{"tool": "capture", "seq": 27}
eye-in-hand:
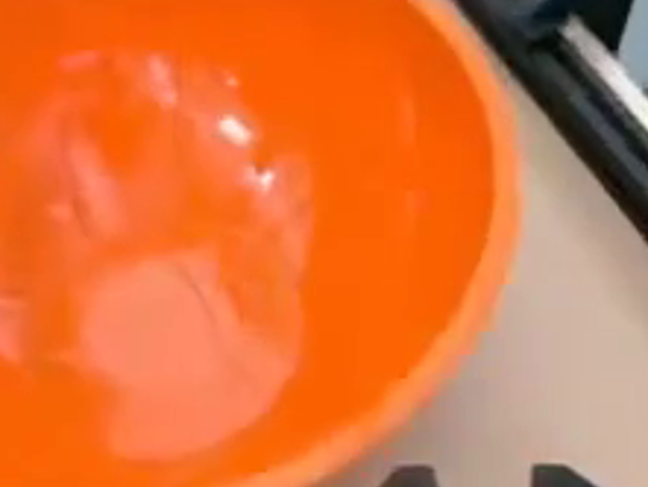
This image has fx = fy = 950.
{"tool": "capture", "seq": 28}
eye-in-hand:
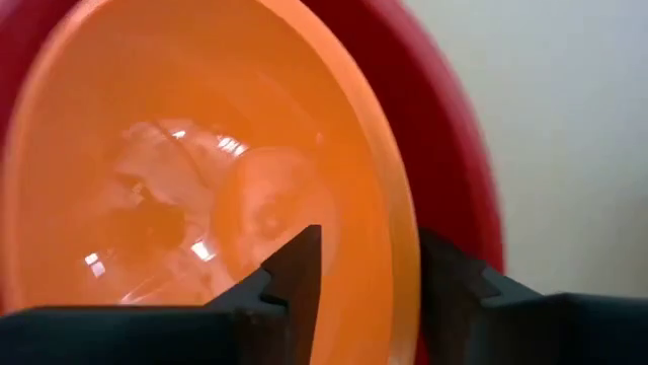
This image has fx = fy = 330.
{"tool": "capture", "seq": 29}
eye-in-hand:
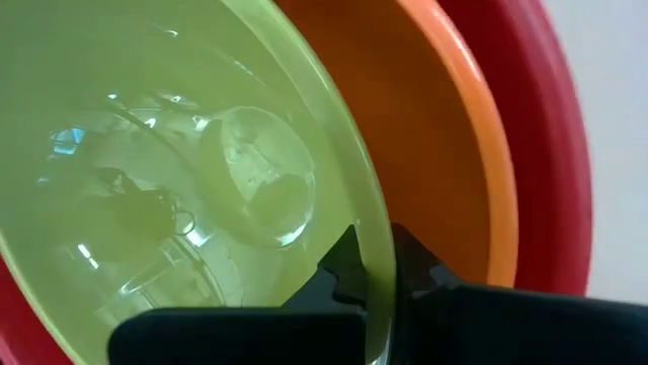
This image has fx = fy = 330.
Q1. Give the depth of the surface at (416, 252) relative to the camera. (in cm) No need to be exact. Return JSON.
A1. {"answer_cm": 8}

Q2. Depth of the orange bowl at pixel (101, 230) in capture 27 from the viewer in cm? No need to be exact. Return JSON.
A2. {"answer_cm": 36}

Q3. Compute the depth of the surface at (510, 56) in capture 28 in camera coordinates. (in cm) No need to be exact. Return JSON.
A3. {"answer_cm": 20}

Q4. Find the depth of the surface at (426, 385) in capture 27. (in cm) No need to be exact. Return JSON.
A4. {"answer_cm": 23}

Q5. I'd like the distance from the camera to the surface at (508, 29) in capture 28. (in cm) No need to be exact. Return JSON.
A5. {"answer_cm": 20}

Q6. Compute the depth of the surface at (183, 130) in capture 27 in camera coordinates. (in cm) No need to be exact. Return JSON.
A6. {"answer_cm": 36}

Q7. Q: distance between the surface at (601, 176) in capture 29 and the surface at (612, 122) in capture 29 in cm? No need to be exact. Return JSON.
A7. {"answer_cm": 3}

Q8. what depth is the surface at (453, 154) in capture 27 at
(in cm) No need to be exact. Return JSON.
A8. {"answer_cm": 30}

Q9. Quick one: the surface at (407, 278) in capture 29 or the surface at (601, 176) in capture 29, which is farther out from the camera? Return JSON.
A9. {"answer": "surface at (601, 176) in capture 29"}

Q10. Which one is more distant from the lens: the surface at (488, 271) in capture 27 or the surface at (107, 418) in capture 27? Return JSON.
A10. {"answer": "surface at (107, 418) in capture 27"}

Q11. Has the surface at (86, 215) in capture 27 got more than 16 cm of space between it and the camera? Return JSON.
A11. {"answer": true}

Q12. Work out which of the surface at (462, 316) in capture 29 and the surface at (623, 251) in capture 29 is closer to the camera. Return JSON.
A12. {"answer": "surface at (462, 316) in capture 29"}

